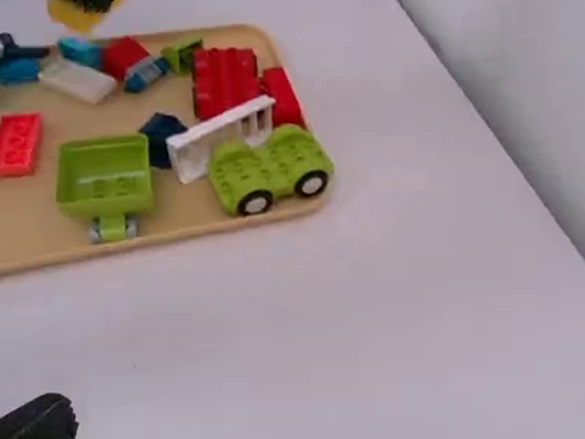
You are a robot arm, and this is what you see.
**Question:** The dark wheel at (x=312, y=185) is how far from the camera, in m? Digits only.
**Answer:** 0.443

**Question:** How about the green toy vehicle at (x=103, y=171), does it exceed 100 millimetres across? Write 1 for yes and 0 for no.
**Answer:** 0

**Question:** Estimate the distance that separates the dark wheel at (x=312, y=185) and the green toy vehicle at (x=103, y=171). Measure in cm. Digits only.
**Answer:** 16.2

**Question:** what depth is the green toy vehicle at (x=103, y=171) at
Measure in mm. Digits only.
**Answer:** 424

